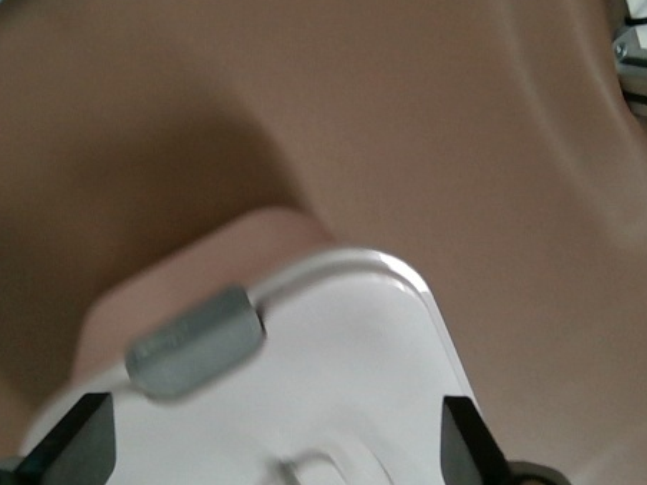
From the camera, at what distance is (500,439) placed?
625 mm

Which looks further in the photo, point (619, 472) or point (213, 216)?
point (619, 472)

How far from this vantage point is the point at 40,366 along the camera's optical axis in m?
0.406

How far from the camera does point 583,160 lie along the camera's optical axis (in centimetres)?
50.4

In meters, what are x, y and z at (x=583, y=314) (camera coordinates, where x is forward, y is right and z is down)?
(0.589, 0.272, 0.075)

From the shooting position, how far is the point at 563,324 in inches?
23.03

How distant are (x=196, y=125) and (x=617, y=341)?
20.54 inches

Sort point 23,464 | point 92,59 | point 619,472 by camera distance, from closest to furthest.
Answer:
point 23,464
point 92,59
point 619,472

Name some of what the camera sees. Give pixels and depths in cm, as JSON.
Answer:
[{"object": "box lid", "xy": [322, 368], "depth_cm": 29.7}]

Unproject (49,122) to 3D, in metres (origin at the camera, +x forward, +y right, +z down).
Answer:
(0.342, -0.173, -0.076)

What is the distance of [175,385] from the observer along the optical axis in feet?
0.875

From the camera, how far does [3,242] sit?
36.2 cm

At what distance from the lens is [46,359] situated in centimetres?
40.5

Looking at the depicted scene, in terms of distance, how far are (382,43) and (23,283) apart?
304 millimetres

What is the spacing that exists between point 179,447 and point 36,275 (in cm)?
17.5

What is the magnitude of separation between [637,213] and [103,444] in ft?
1.837

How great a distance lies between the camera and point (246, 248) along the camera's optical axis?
0.340 metres

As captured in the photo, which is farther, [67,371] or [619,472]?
[619,472]
